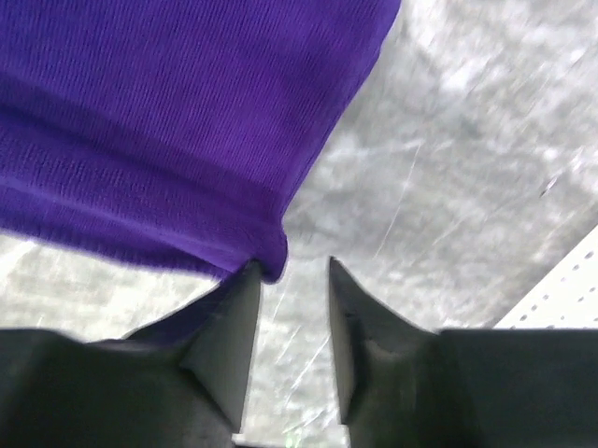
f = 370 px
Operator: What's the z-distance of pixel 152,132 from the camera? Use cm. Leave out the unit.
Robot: 14.0
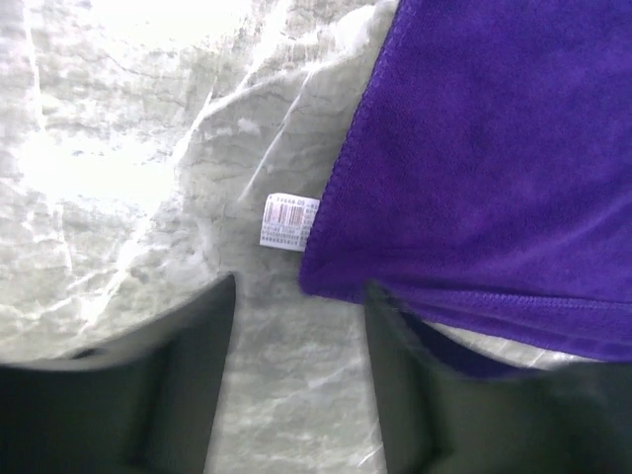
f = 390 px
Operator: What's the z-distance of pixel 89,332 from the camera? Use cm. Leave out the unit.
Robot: 17.2
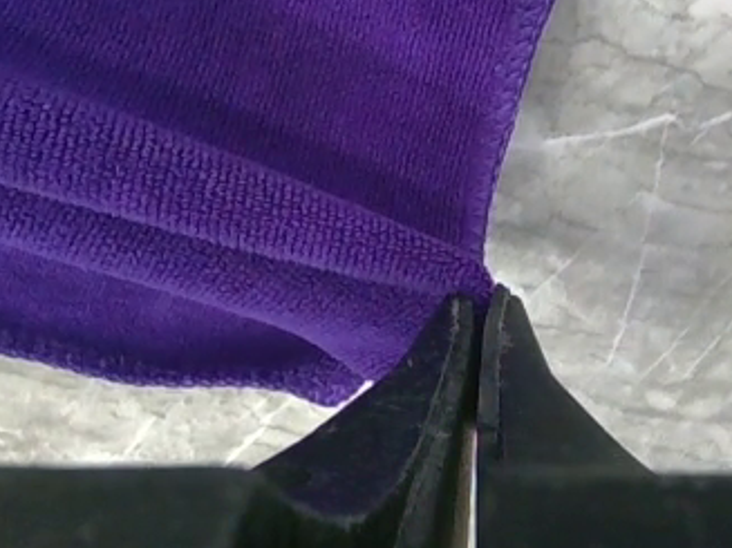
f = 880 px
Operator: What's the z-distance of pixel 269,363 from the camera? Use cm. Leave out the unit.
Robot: 20.4
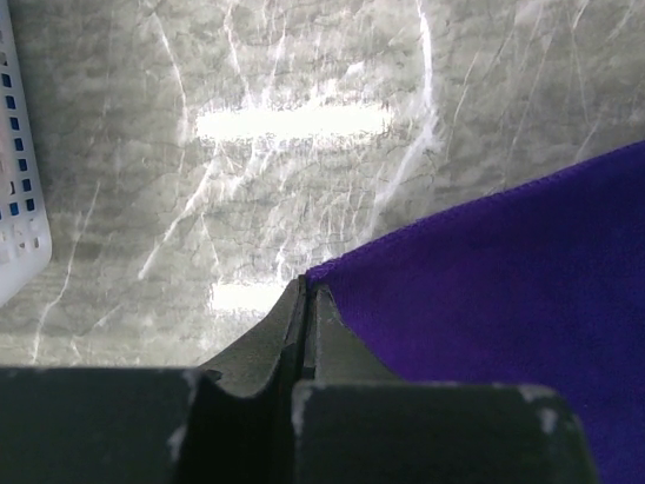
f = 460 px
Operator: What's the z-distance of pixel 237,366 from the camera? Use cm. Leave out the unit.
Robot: 8.1
